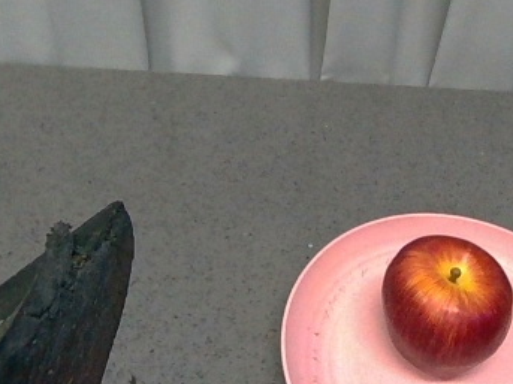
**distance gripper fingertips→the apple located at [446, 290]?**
About 0.275 m.

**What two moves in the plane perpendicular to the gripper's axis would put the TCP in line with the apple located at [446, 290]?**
Right by 0.065 m, down by 0.201 m.

